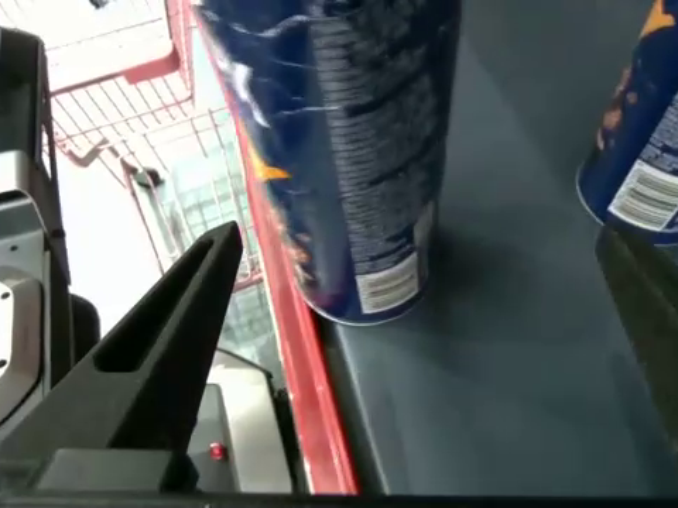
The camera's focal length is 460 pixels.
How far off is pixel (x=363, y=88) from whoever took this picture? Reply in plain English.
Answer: Measured from the camera, pixel (x=363, y=88) is 0.101m away.
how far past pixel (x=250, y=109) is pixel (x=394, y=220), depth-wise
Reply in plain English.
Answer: Behind pixel (x=250, y=109), at a greater camera distance, sits pixel (x=394, y=220), by 0.034m.
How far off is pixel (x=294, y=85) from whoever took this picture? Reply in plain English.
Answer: Seen from the camera, pixel (x=294, y=85) lies at a depth of 0.100m.
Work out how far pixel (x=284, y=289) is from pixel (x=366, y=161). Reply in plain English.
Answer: The vector from pixel (x=284, y=289) to pixel (x=366, y=161) has a length of 0.120m.
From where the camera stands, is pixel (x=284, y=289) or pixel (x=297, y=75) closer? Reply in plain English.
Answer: The nearer to the camera, of pixel (x=284, y=289) and pixel (x=297, y=75), is pixel (x=297, y=75).
